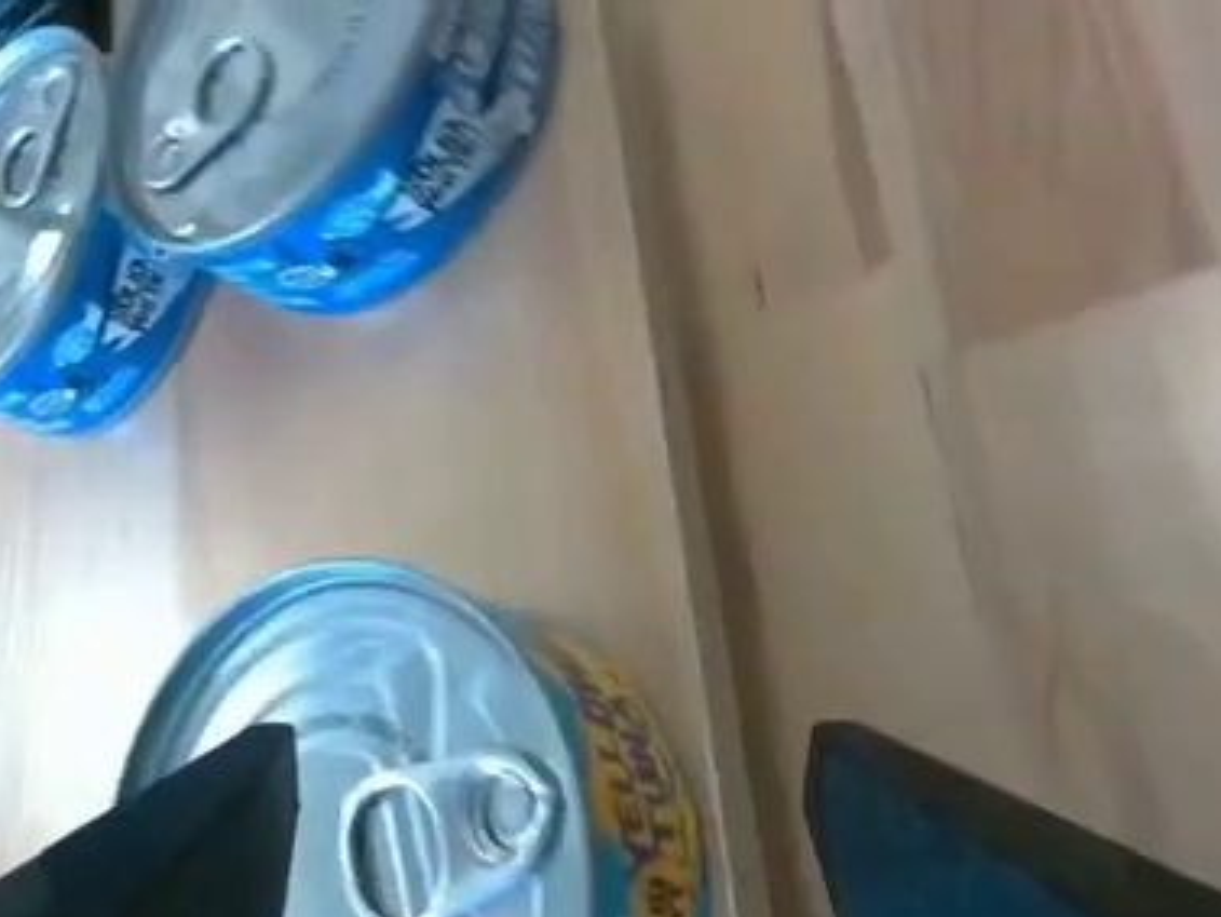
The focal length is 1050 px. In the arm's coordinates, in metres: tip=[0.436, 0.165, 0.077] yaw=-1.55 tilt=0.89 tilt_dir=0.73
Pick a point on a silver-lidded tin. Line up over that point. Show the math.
Silver-lidded tin: at (435, 876)
Going straight down, the gripper lands at: (601, 781)
Error right in the image ≈ -0.020 m
Error up in the image ≈ -0.010 m
Image right, in the arm's axes = (cos(yaw), sin(yaw)) = (cos(-1.55), sin(-1.55)) = (0.021, -1.000)
Image up, in the arm's axes = (-sin(yaw), cos(yaw)) = (1.000, 0.021)
Move = error right · image right + error up · image up = -0.020 · (0.021, -1.000) + (-0.010) · (1.000, 0.021) = (-0.010, 0.020) m
Target = tip + move = (0.436, 0.165) + (-0.010, 0.020) = (0.426, 0.185) m
Length of the move = √((-0.010)² + 0.020²) = 0.022 m
Lined up before moving (within 0.02 m)? 0.022 ≥ 0.02, so no
